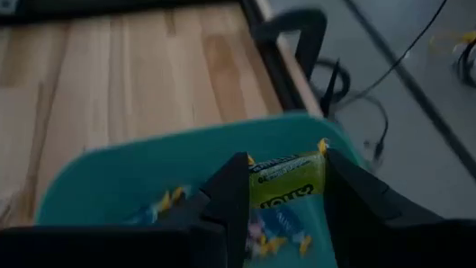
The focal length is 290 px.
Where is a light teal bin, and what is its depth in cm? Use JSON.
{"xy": [109, 183], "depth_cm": 21.2}
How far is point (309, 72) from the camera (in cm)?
39.7
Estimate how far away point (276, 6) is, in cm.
181.4
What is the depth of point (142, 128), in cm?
29.6
